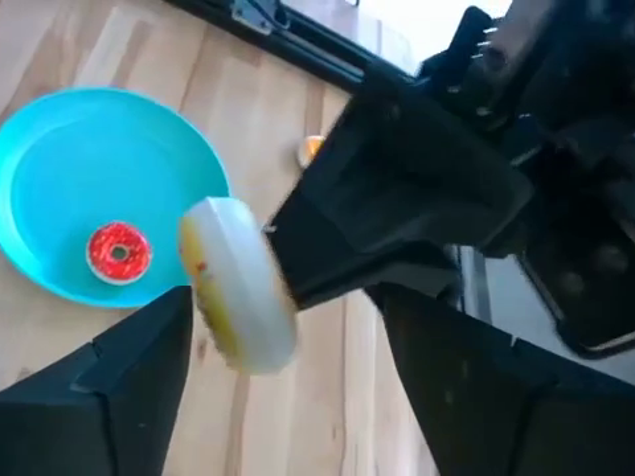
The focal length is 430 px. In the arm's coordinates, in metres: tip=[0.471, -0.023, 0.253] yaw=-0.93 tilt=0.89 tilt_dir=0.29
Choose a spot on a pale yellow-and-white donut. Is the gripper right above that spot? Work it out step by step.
Pale yellow-and-white donut: at (236, 283)
Going straight down, the gripper lands at: (300, 308)
Error right in the image ~ -0.021 m
Error up in the image ~ 0.000 m
Image right, in the arm's axes = (cos(yaw), sin(yaw)) = (cos(-0.93), sin(-0.93)) = (0.598, -0.802)
Image up, in the arm's axes = (-sin(yaw), cos(yaw)) = (0.802, 0.598)
Move = error right * image right + error up * image up = -0.021 * (0.598, -0.802) + 0.000 * (0.802, 0.598) = (-0.013, 0.017) m
Target = tip + move = (0.471, -0.023) + (-0.013, 0.017) = (0.458, -0.006) m
Distance to move = sqrt((-0.013)**2 + 0.017**2) = 0.021 m
Lined up (within 0.02 m)? 0.021 >= 0.02, so no
